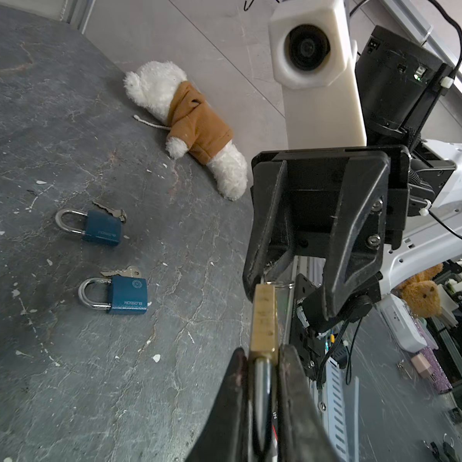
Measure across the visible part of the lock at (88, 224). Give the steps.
Physical size: about 3.4 cm
Edges: (85, 239), (91, 210)
Apparent size = sqrt((91 - 85)^2 + (239 - 210)^2) = 30 px
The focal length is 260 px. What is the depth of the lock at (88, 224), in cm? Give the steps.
Depth = focal length * physical size / apparent size = 260 * 3.4 / 30 = 29.5 cm
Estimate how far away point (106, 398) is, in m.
0.21
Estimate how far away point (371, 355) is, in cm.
54.5
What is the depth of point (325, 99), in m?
0.14
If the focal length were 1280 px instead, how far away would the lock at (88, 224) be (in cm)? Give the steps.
Depth = focal length * physical size / apparent size = 1280 * 3.4 / 30 = 145.1 cm
